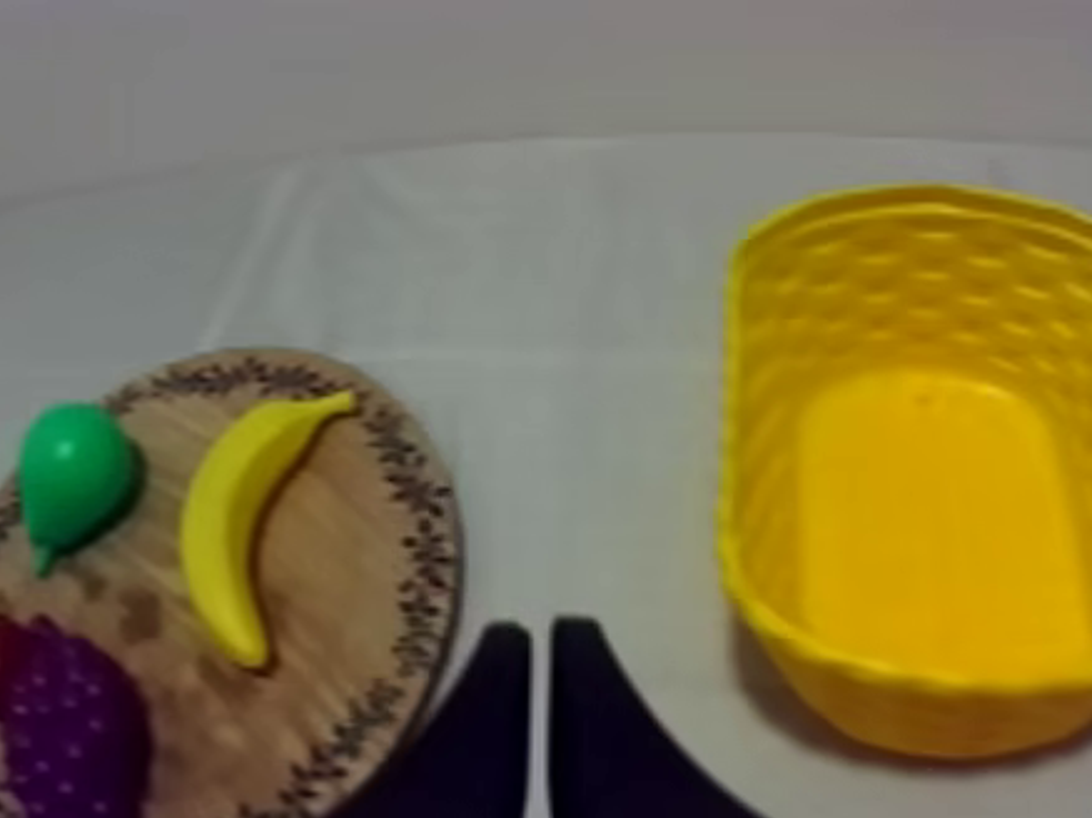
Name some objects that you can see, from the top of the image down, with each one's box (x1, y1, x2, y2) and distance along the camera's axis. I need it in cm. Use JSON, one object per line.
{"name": "yellow toy banana", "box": [180, 392, 357, 668], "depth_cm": 43.4}
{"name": "green toy pear", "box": [17, 404, 142, 576], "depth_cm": 44.0}

